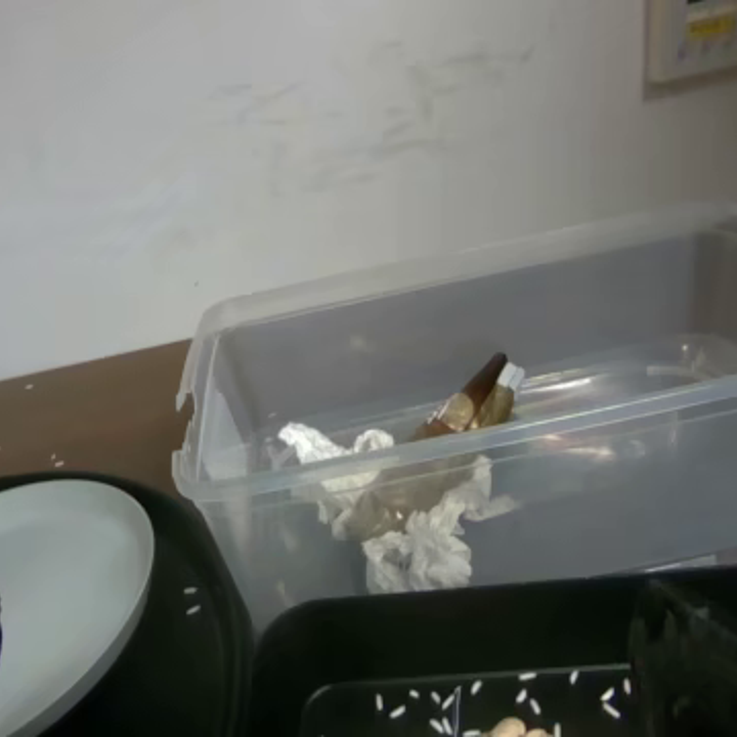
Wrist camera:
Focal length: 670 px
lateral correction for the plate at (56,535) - Left.
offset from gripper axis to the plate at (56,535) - Left: 6.1 in, down: 7.3 in.
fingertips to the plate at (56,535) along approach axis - 9.6 in.
